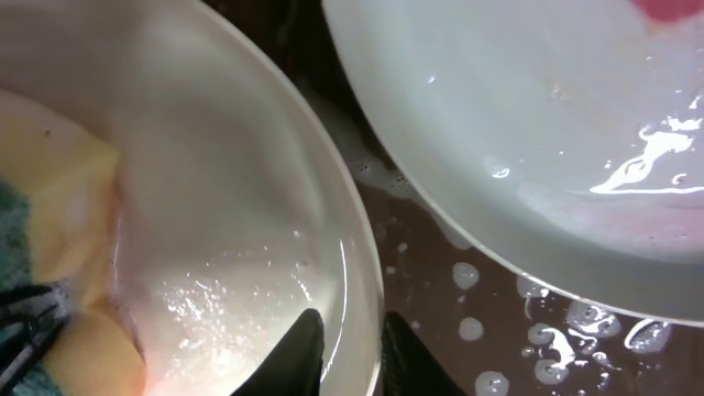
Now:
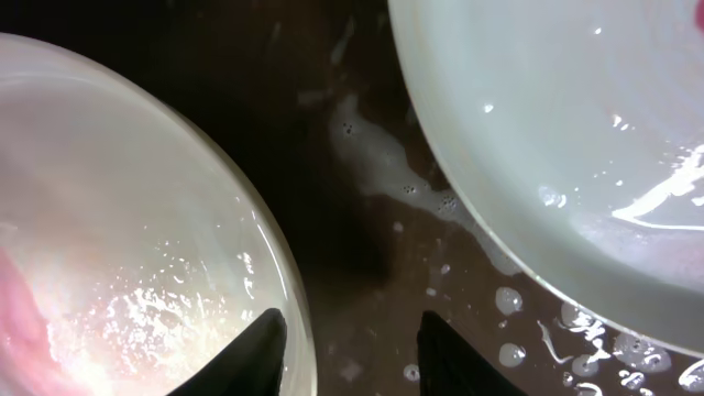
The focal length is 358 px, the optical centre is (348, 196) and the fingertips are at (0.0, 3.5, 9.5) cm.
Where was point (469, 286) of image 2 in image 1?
[425, 264]
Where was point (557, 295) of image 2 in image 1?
[509, 268]
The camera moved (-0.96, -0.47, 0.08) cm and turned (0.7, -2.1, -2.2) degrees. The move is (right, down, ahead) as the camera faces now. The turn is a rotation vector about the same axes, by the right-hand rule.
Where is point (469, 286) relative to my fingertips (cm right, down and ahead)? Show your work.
Same point in image 1: (425, 264)
Lens distortion: small
Without the rotation = (425, 264) rotated by (-0.7, 2.1, 2.2) degrees = (436, 272)
Shift in x = 436 - 469 = -33 px
Pixels from centre = 436 - 348 = 88 px
Depth = (focal length · move right - pixels from centre · move ahead) / shift = (358 · (-0.96) - 88 · 0.08) / (-33) = (-343.68 - 7.04) / (-33) = -350.72 / (-33) = 10.6 cm
Right of the camera = (x - centre x) · depth / focal length = (469 - 348) · 10.6 / 358 = 3.6 cm
Down from the camera = (y - centre y) · depth / focal length = (286 - 196) · 10.6 / 358 = 2.7 cm
From the fingertips = (right, down, depth) - fingertips = (3.6, 2.7, 10.6) - (0.0, 3.5, 9.5) = (3.6, -0.8, 1.1) cm
If I closed now, would that point be between the fingertips? maybe
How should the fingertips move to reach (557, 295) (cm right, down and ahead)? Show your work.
Same point in image 1: (509, 268)
Lens distortion: small
Without the rotation = (509, 268) rotated by (-0.7, 2.1, 2.2) degrees = (522, 280)
Shift in x = 522 - 557 = -35 px
Pixels from centre = 522 - 348 = 174 px
Depth = (focal length · move right - pixels from centre · move ahead) / shift = (358 · (-0.96) - 174 · 0.08) / (-35) = (-343.68 - 13.92) / (-35) = -357.6 / (-35) = 10.2 cm
Right of the camera = (x - centre x) · depth / focal length = (557 - 348) · 10.2 / 358 = 6.0 cm
Down from the camera = (y - centre y) · depth / focal length = (295 - 196) · 10.2 / 358 = 2.8 cm
From the fingertips = (right, down, depth) - fingertips = (6.0, 2.8, 10.2) - (0.0, 3.5, 9.5) = (6.0, -0.7, 0.7) cm
If I closed now, would that point be between the fingertips? no
